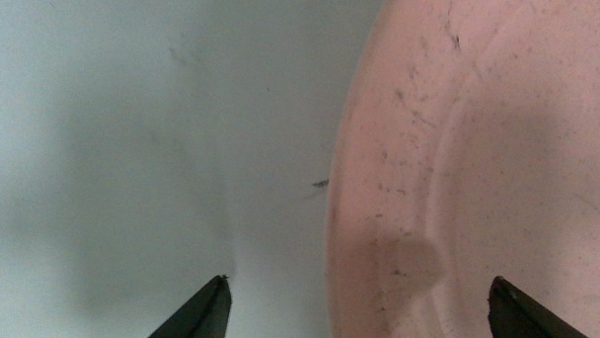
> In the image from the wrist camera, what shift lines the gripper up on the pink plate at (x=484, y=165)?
Right: 3.7 centimeters / up: 2.3 centimeters
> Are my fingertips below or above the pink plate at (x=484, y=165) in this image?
Below
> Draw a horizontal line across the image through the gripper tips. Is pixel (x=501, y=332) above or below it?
Below
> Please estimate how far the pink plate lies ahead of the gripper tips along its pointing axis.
Approx. 2.0 centimeters
